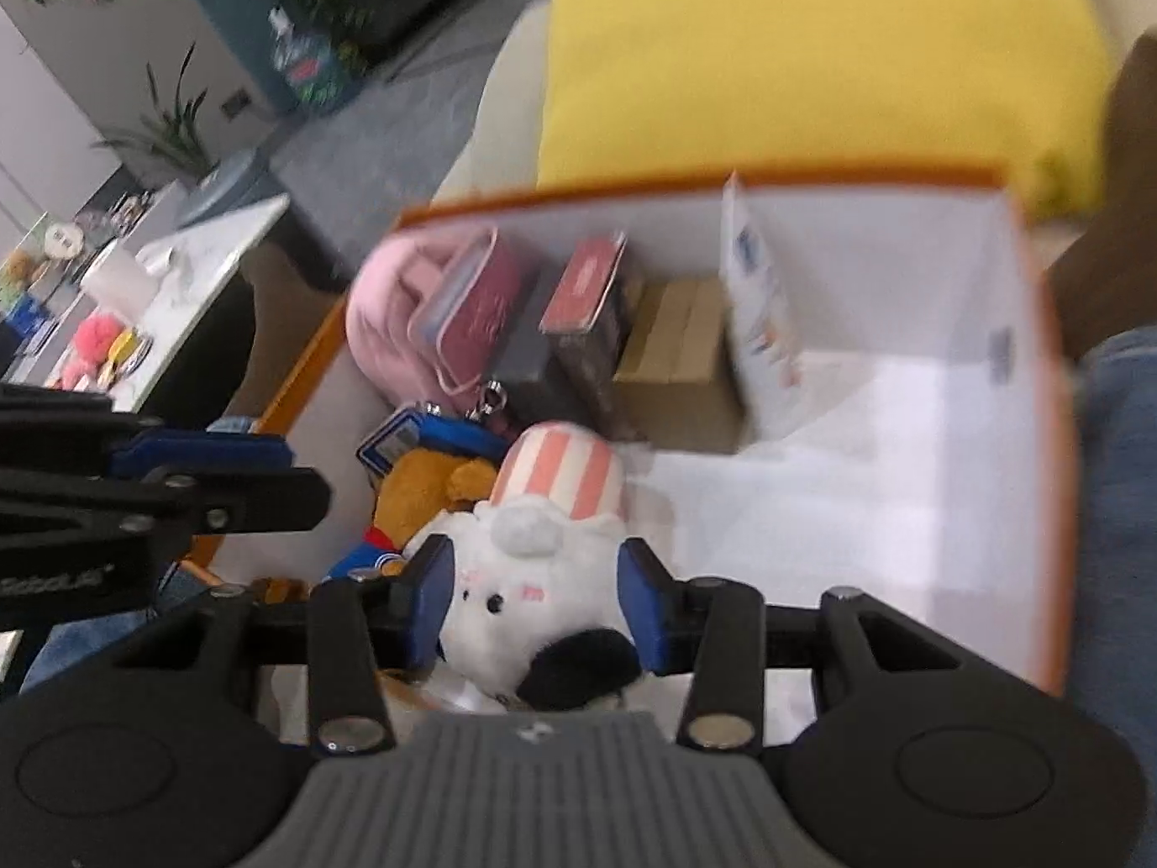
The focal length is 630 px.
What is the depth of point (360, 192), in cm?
184.5
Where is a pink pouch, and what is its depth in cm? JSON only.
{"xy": [433, 292], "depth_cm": 27.1}
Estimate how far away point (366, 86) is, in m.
2.607
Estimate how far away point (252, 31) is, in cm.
228.4
